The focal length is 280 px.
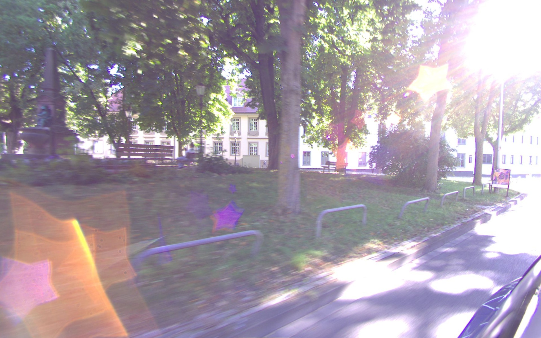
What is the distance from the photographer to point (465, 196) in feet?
35.3

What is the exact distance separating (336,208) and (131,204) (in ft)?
15.3

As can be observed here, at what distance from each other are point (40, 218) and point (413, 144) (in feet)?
43.7

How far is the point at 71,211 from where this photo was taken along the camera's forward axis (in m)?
4.53

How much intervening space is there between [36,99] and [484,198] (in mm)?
19174

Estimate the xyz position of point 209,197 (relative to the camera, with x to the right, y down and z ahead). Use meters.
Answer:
(-1.30, 0.70, 6.35)

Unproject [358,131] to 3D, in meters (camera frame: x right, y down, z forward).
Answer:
(8.08, -2.95, 24.72)

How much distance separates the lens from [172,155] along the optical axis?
374 inches

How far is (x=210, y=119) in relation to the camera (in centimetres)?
2625

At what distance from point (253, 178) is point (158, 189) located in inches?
146

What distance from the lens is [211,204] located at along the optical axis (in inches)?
232

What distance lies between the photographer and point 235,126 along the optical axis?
39.9m

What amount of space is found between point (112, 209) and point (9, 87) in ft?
87.3

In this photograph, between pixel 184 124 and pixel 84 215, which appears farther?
pixel 184 124

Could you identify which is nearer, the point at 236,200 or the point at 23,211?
the point at 23,211

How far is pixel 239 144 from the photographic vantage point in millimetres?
39907

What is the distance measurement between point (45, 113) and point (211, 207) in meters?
11.4

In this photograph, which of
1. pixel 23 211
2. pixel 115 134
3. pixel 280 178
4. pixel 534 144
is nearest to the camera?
pixel 23 211

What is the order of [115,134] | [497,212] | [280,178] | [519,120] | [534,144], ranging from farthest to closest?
[534,144]
[519,120]
[115,134]
[497,212]
[280,178]

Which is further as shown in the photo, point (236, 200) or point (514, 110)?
point (514, 110)

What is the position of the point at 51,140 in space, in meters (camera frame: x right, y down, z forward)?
(-9.57, -1.07, 12.40)

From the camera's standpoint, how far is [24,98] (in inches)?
776

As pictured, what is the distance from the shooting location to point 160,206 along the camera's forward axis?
532cm
